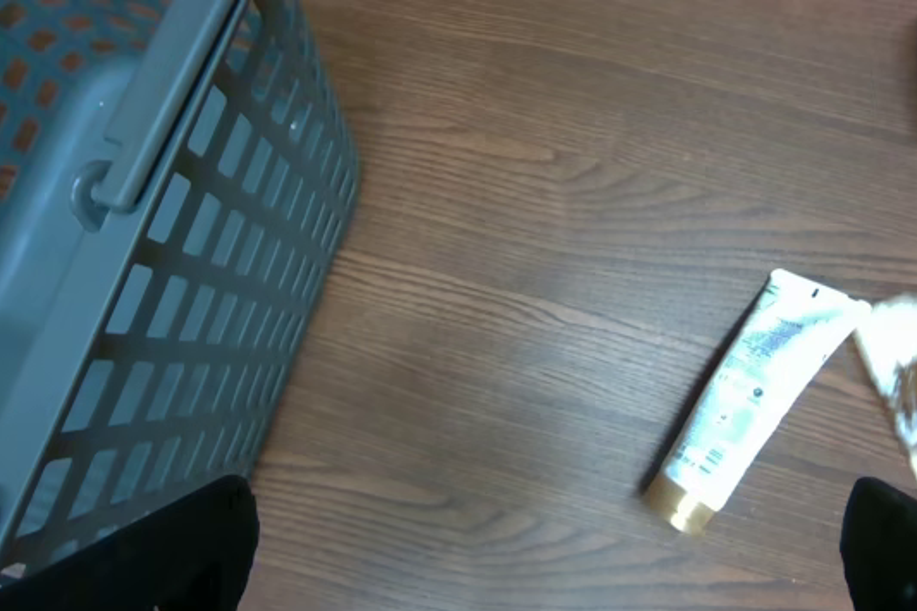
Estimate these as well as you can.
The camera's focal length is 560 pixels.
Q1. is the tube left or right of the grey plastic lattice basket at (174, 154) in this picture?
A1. right

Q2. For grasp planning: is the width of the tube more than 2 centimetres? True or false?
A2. True

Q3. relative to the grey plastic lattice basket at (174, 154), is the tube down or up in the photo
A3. down

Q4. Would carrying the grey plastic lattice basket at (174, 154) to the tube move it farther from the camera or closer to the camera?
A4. farther

